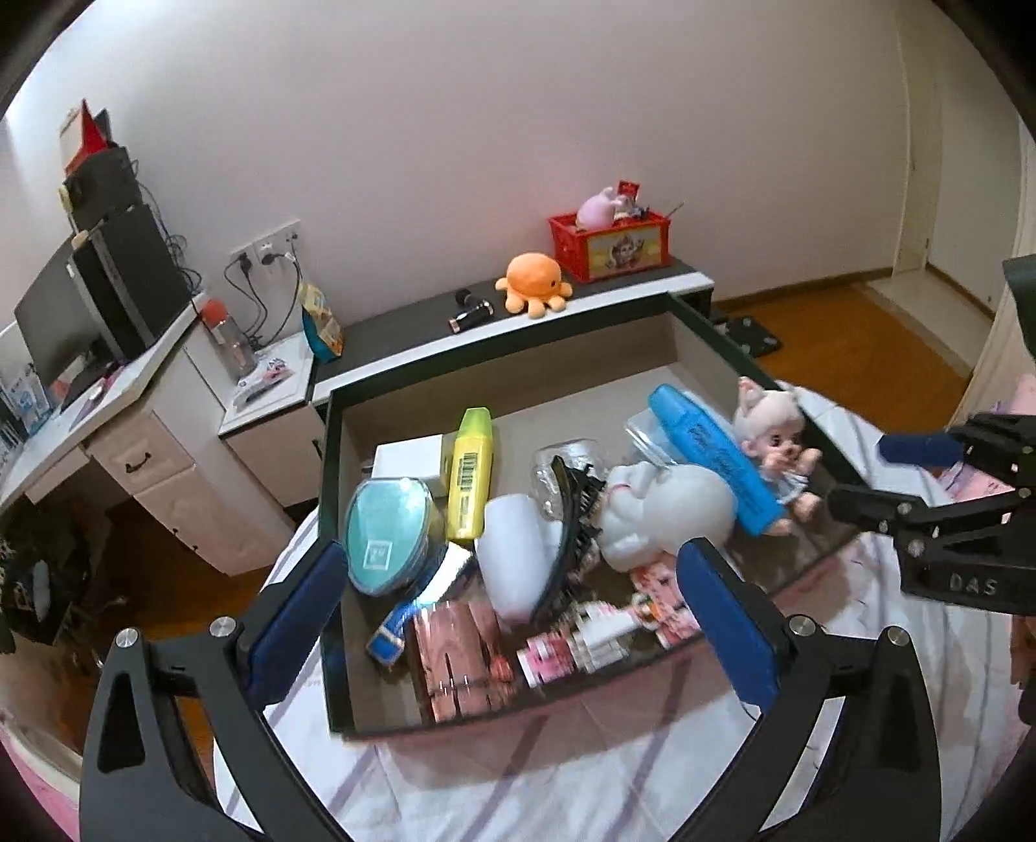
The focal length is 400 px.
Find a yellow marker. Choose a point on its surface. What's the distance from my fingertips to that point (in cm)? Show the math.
Where the fingertips would meet: pixel (506, 530), depth ≈ 13.1 cm
Yellow marker: pixel (472, 448), depth ≈ 26.1 cm
Forward = object depth − fingertip depth = 26.1 − 13.1 = 13.0 cm
Right of the fingertips ≈ -2.2 cm
Down from the fingertips ≈ -2.0 cm
Total distance = √(forward² + right² + down²) = √(13.0² + (-2.2)² + (-2.0)²) = 13.3 cm
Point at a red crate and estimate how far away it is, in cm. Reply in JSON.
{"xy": [627, 247], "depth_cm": 104.6}
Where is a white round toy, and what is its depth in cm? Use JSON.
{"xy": [653, 510], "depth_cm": 16.4}
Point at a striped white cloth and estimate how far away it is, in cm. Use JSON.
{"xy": [620, 761], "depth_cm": 13.1}
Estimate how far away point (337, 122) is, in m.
0.772
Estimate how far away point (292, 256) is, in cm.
96.4
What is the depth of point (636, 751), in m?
0.133
